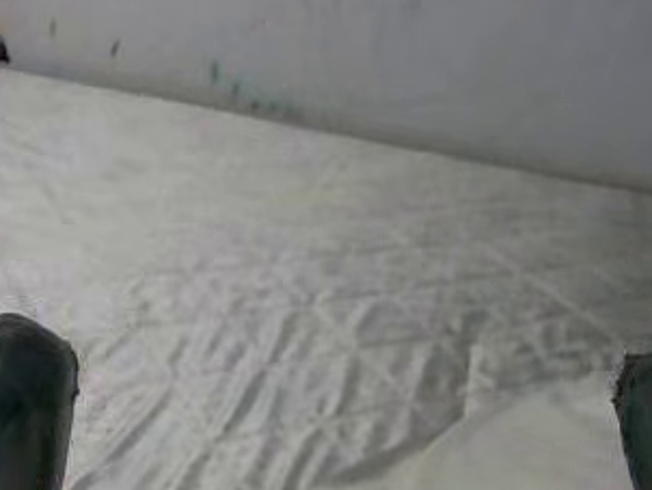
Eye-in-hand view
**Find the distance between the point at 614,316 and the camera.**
38.7 in

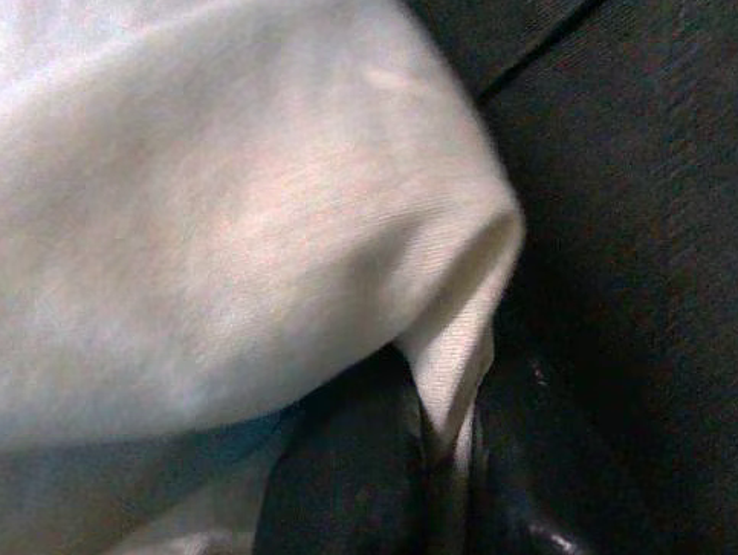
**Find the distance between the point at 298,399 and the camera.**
2.7 in

